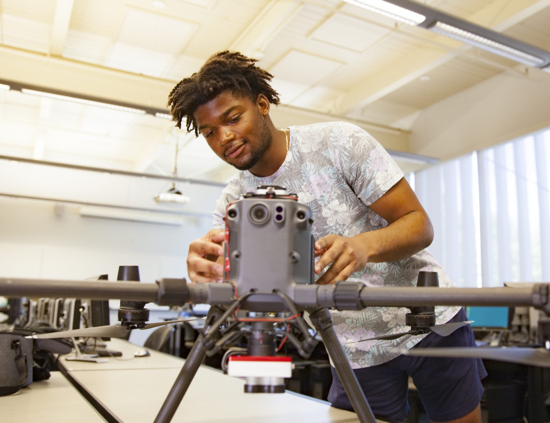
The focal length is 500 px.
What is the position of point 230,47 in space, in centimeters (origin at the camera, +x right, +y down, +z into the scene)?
(-50, -186, 571)

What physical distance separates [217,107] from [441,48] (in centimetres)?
498

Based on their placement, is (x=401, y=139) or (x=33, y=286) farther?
(x=401, y=139)

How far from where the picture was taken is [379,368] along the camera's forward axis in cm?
121

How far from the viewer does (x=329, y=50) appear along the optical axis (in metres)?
5.70

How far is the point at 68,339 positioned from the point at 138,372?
40 cm

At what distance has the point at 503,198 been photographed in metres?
5.92

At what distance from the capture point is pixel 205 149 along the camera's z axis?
8352mm

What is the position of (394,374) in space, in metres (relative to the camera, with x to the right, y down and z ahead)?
(0.29, 0.39, 1.22)

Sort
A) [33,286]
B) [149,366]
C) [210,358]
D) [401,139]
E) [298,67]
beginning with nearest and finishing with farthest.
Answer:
[33,286]
[149,366]
[210,358]
[298,67]
[401,139]

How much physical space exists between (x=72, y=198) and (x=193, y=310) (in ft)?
10.5

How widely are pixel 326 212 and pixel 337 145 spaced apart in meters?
0.15

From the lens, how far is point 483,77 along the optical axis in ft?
21.1

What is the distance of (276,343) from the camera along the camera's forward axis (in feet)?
2.03

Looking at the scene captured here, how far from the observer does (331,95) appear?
6910 millimetres

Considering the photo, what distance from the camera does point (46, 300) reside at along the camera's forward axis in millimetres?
3711

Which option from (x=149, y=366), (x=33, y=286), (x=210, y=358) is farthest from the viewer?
(x=210, y=358)

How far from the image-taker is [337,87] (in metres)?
6.70

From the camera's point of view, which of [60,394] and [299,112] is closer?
[60,394]

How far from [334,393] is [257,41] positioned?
4420mm

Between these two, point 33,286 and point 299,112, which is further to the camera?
point 299,112

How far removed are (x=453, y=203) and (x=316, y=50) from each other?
2.71m

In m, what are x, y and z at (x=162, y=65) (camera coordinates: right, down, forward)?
(-1.35, -1.76, 6.09)
